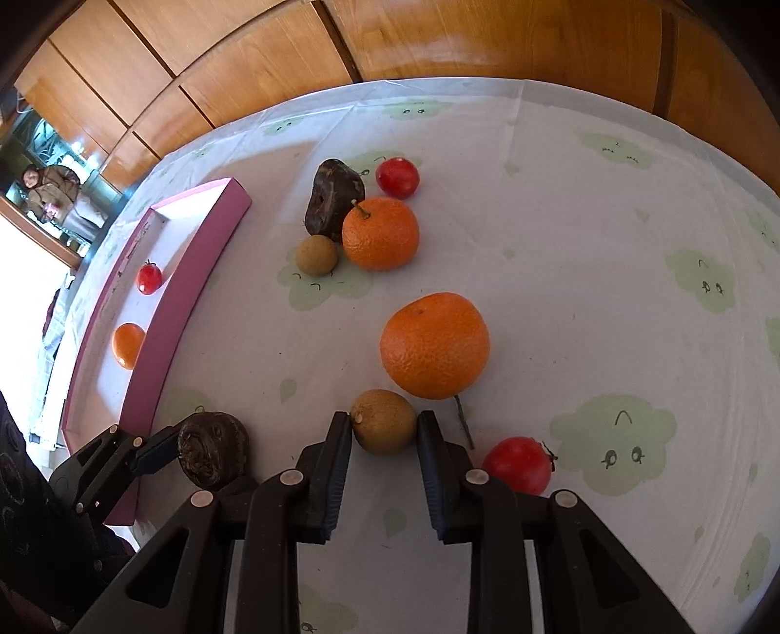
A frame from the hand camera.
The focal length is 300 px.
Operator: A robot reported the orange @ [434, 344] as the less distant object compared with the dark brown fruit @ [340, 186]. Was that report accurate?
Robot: yes
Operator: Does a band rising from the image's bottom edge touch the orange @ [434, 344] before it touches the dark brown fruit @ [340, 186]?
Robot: yes
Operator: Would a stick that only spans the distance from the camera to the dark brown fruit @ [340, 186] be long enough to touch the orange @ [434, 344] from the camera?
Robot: yes
